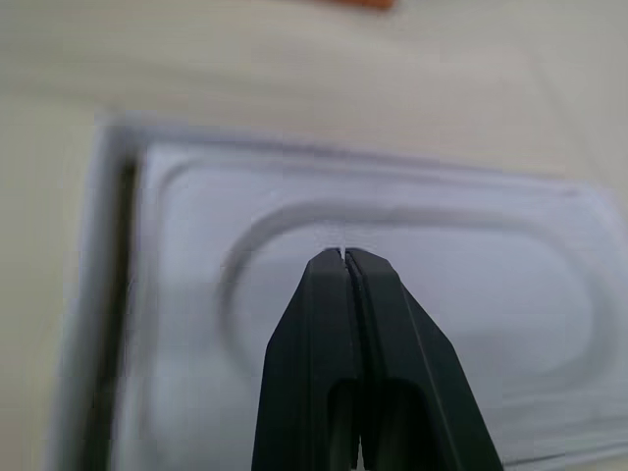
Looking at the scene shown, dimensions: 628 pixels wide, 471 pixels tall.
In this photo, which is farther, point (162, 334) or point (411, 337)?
point (162, 334)

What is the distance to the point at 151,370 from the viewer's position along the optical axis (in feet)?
0.286

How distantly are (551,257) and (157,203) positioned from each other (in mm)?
134

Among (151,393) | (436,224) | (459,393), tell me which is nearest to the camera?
(459,393)

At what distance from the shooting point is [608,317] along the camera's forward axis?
0.434 ft

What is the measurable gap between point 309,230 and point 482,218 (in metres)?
0.066

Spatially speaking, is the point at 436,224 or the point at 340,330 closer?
the point at 340,330

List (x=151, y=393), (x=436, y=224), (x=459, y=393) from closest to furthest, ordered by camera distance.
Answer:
(x=459, y=393) → (x=151, y=393) → (x=436, y=224)

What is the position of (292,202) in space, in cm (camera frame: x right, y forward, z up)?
(-0.5, 11.5, 1.0)

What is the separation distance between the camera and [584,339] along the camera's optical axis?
126 millimetres

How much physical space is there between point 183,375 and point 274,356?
0.036 meters

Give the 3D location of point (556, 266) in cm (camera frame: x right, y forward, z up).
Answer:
(8.9, 13.7, -1.1)

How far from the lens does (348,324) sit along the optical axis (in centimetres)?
6.6

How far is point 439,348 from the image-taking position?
6.4 cm

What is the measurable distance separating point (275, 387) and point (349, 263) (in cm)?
3.1

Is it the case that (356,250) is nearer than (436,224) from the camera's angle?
Yes

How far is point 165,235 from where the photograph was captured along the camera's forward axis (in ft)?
0.332

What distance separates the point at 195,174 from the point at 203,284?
3.4cm

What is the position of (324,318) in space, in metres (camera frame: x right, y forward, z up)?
(0.003, 0.066, -0.014)

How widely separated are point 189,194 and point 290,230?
0.030m

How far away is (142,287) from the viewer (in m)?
0.095

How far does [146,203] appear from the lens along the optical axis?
10.4cm

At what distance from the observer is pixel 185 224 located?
0.342 ft
